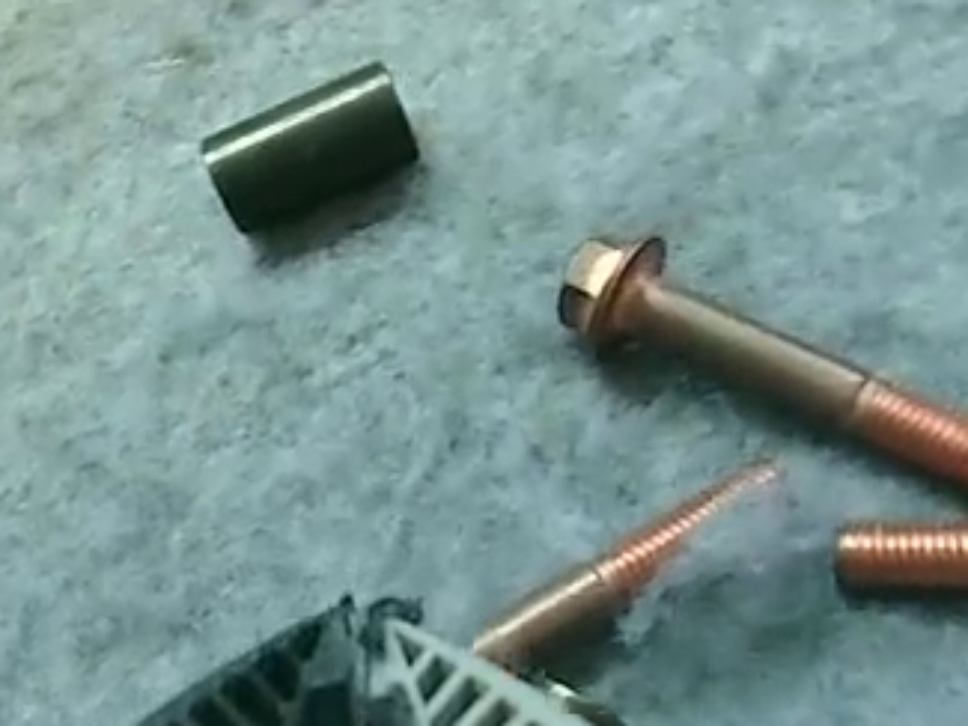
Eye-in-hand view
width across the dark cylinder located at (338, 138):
0.02 meters
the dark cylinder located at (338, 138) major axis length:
0.03 meters
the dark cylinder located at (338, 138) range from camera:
0.22 meters
